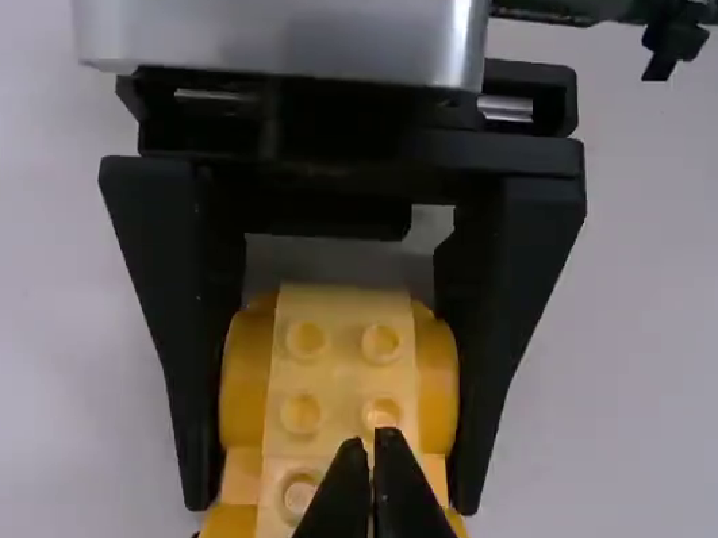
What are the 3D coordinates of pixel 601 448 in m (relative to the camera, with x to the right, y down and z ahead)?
(0.069, 0.051, 0.148)

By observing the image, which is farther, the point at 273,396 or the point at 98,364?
the point at 98,364

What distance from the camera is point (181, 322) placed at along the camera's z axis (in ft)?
0.358

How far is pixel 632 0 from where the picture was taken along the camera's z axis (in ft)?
0.300

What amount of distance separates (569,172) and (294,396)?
0.073m

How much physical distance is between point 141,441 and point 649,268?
174mm

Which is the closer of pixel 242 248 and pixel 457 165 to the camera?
pixel 457 165

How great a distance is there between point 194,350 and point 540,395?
0.332 ft

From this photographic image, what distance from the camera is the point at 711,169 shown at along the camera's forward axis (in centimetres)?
21.9

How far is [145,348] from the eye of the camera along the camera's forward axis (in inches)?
5.99

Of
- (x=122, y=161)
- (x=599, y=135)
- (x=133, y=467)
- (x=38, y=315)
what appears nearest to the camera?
(x=122, y=161)

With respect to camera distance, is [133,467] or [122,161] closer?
[122,161]

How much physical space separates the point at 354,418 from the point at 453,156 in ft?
0.187

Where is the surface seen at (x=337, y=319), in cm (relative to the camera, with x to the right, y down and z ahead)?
(-0.5, 1.1, 11.7)

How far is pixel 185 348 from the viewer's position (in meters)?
0.110

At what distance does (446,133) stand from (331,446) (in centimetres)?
6.7

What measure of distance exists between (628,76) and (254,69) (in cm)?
23.8

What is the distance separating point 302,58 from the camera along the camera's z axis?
0.069m

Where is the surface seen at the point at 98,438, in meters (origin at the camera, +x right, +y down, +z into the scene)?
(-0.068, 0.044, 0.137)

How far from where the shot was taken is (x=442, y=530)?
0.061m

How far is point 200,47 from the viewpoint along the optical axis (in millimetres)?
70

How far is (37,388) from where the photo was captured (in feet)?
0.469

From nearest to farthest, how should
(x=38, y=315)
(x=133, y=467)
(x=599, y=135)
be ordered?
(x=133, y=467), (x=38, y=315), (x=599, y=135)
